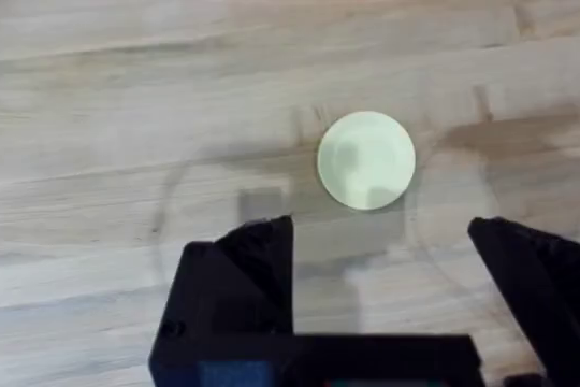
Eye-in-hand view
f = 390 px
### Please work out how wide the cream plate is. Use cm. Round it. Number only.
12

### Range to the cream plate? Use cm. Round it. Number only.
46

